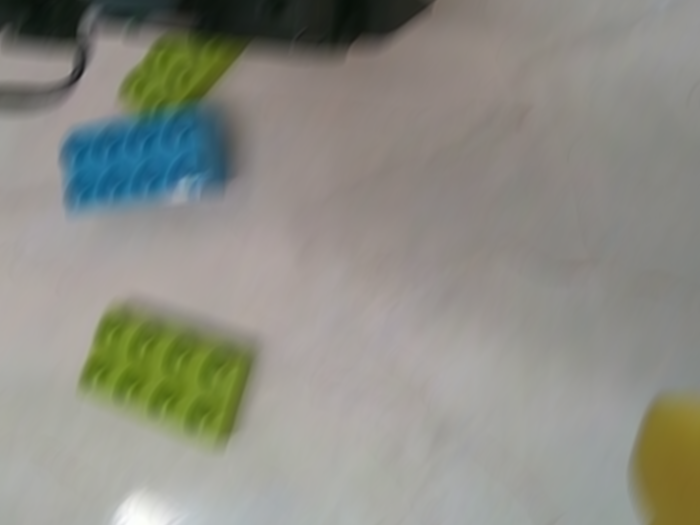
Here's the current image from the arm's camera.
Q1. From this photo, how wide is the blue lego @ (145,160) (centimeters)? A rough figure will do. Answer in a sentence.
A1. A gripper closing on the blue lego @ (145,160) needs an opening of about 3 centimeters.

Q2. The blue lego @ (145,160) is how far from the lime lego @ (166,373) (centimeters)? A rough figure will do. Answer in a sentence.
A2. As the crow flies, the lime lego @ (166,373) to the blue lego @ (145,160) is 8 centimeters.

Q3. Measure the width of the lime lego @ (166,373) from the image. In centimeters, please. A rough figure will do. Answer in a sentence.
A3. The lime lego @ (166,373) is approximately 3 centimeters in width.

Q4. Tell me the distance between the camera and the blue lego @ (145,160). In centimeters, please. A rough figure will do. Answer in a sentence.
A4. The image puts the blue lego @ (145,160) at a depth of 29 centimeters.

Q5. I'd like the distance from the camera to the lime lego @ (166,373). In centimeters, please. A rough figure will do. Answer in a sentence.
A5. Measured from the camera, the lime lego @ (166,373) is 27 centimeters away.

